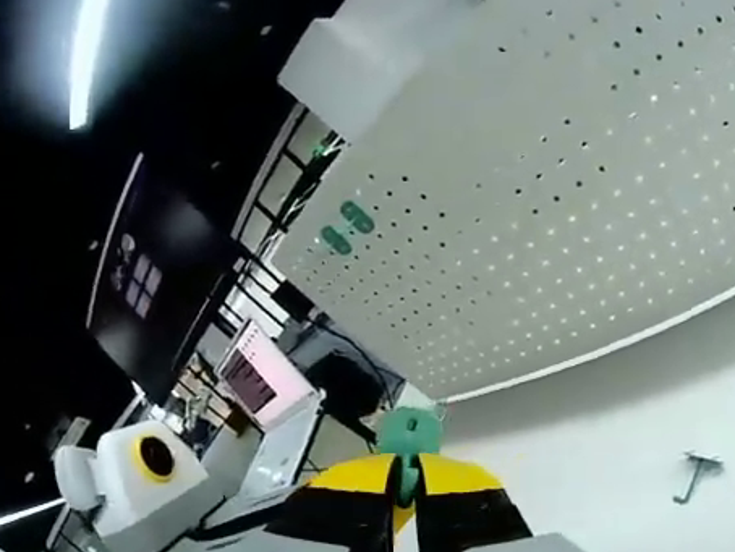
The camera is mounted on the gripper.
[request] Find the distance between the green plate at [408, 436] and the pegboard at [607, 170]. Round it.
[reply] approx. 0.26 m
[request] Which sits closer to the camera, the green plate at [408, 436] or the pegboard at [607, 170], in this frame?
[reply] the green plate
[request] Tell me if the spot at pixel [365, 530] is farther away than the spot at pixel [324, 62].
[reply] no
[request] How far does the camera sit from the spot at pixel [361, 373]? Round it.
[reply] approx. 2.63 m
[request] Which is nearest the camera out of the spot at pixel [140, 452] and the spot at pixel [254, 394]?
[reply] the spot at pixel [140, 452]
